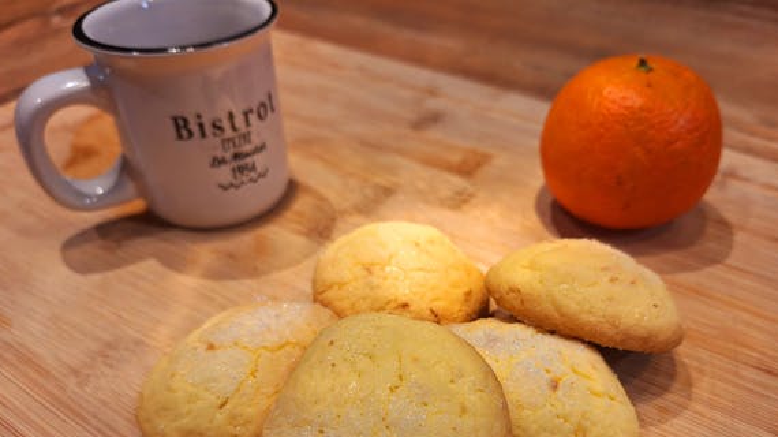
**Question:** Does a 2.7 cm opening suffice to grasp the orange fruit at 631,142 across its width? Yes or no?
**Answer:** No

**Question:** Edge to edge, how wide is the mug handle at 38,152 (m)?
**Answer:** 0.033 m

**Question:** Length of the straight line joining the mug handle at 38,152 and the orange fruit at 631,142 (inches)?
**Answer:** 7.6 in

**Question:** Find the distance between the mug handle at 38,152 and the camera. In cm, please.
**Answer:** 33.4 cm

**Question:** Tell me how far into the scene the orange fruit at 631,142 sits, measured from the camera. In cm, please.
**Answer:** 32.0 cm

